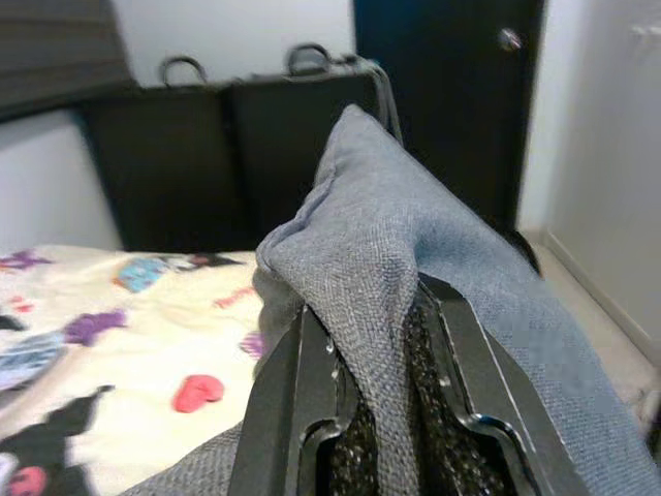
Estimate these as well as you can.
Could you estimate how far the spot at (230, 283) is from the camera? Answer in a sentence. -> The depth is 91.5 cm.
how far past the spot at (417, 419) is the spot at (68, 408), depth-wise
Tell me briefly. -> Just about 54.5 cm.
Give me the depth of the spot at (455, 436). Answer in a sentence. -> It's 6.1 cm away.
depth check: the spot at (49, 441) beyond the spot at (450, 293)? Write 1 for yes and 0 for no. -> 1
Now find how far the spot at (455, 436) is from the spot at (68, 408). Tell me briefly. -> Around 71.2 cm, point to point.
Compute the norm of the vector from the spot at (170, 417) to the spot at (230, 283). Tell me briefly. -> Roughly 36.3 cm in a straight line.
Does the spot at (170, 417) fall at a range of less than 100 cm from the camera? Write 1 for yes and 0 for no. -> 1
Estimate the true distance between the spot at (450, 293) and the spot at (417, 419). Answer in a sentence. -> It comes to 2.5 cm.
